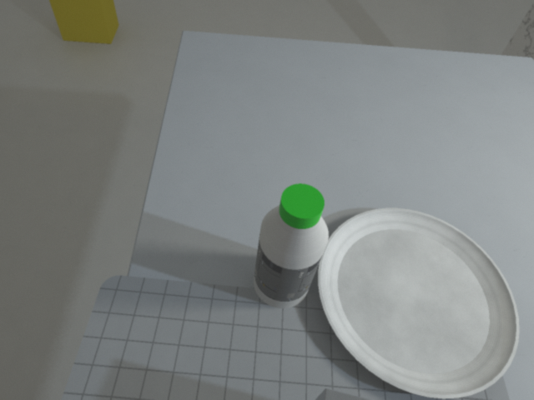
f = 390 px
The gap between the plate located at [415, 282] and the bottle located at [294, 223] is 0.6 cm.
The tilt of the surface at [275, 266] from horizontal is 90 degrees.
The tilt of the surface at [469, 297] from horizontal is 0 degrees.
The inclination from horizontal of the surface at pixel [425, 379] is 26 degrees.
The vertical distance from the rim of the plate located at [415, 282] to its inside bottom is 1.0 cm.
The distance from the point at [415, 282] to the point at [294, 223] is 17.8 cm.
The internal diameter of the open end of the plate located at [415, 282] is 17.8 cm.
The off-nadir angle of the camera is 38 degrees.
